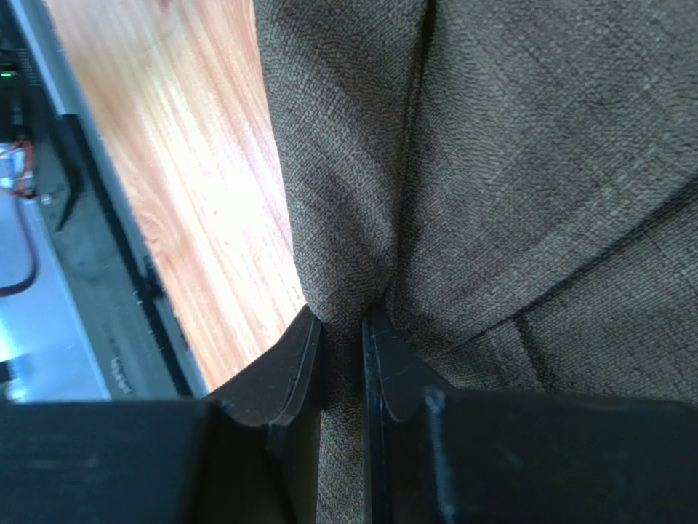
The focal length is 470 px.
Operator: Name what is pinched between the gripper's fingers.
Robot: a dark fabric cloth
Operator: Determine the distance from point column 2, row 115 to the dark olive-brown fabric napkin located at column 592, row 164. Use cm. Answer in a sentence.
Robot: Going straight from point column 2, row 115 to the dark olive-brown fabric napkin located at column 592, row 164 covers 38.6 cm.
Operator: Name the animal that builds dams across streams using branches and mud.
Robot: beaver
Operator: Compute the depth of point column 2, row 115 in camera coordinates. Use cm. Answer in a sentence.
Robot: Point column 2, row 115 has a depth from the camera of 32.8 cm.
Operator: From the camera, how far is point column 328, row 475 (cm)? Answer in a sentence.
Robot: The camera is separated from point column 328, row 475 by 12.9 cm.
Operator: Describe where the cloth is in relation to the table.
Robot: The cloth is on the wood-grain table.
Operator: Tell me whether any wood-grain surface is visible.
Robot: yes
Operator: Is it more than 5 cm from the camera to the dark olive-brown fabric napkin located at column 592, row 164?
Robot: yes
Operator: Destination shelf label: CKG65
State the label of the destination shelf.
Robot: CKG65
